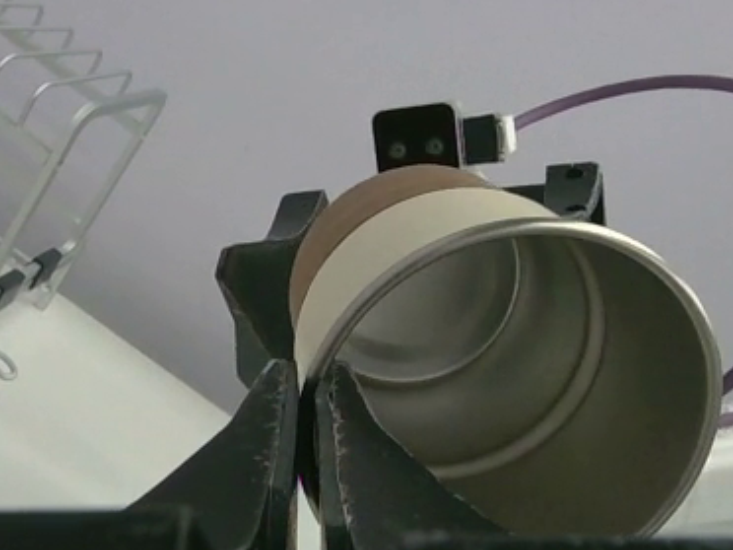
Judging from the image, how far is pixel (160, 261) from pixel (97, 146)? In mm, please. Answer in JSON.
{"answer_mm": 128}
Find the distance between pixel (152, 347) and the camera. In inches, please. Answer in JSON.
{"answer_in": 31.2}
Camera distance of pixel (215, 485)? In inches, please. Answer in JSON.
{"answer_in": 3.3}
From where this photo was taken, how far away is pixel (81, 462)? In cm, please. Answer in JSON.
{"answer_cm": 56.7}
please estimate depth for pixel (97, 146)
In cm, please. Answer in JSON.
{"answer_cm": 73.1}
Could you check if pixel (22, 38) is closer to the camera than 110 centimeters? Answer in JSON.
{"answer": true}
